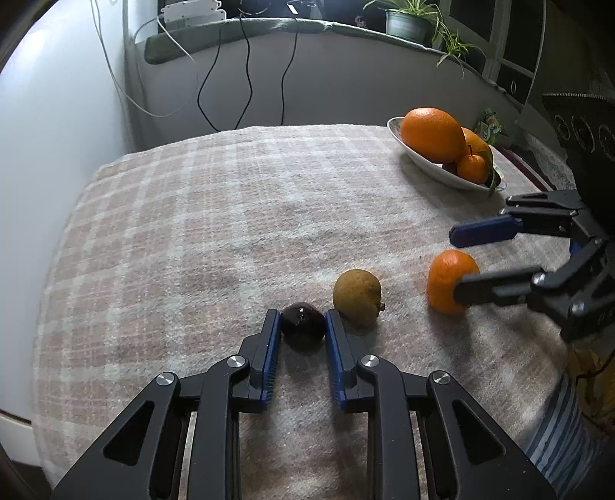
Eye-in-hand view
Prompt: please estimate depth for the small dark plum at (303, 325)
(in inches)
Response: 4.3

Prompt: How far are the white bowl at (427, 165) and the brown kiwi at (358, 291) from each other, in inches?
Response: 7.0

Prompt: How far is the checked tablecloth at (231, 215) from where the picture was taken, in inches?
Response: 7.0

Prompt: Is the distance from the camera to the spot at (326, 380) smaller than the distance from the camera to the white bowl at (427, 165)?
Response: yes

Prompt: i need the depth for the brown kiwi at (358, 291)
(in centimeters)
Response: 11.5

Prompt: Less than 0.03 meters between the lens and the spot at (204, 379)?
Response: no

